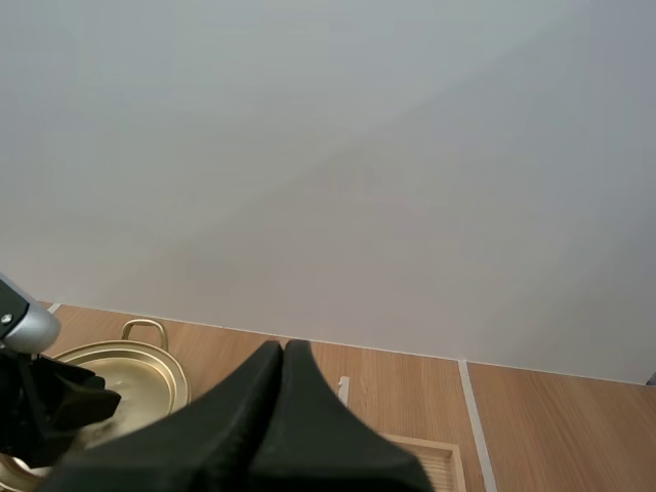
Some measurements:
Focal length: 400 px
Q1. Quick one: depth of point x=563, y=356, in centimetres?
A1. Roughly 54 cm.

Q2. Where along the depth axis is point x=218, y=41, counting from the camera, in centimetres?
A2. Roughly 38 cm.

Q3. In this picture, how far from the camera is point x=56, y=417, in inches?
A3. Roughly 12 in.

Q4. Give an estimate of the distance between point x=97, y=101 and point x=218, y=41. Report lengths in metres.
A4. Roughly 0.16 m.

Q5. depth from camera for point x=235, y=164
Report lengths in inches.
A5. Roughly 17 in.

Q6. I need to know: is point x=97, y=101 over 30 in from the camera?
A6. No.

